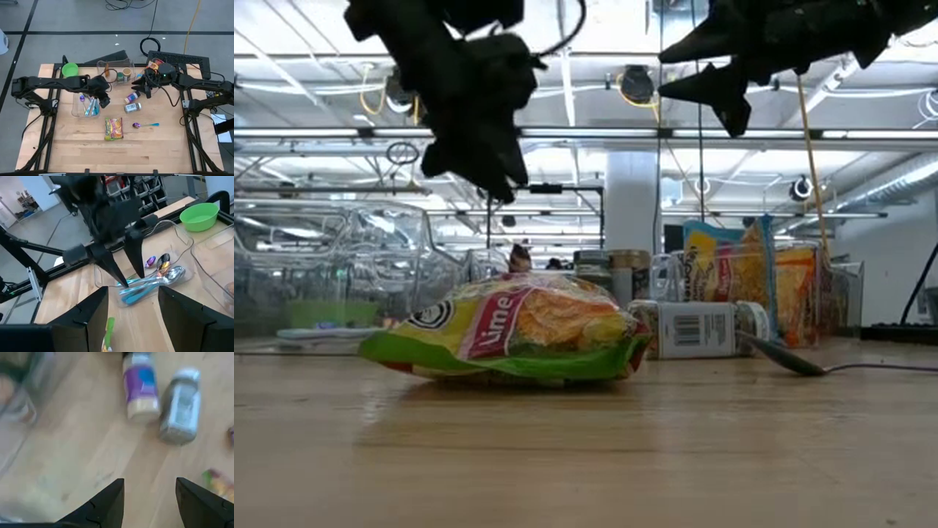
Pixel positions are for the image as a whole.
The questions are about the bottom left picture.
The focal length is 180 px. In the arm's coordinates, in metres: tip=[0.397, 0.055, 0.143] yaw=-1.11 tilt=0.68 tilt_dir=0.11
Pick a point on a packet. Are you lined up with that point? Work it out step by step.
Packet: at (232, 493)
Spot straight below the gripper: (112, 495)
Offset right in the picture: about 0.146 m
Offset up in the picture: about 0.000 m
Picture right, in the arm's axes = (cos(yaw), sin(yaw)) = (cos(-1.11), sin(-1.11)) = (0.445, -0.896)
Picture up, in the arm's axes = (-sin(yaw), cos(yaw)) = (0.896, 0.445)
Move = offset right * picture right + offset up * picture up = 0.146 * (0.445, -0.896) + 0.000 * (0.896, 0.445) = (0.065, -0.131) m
Target = tip + move = (0.397, 0.055) + (0.065, -0.131) = (0.462, -0.076) m
Length of the move = sqrt(0.065^2 + (-0.131)^2) = 0.146 m
Lined up (within 0.02 m)? 0.146 >= 0.02, so no
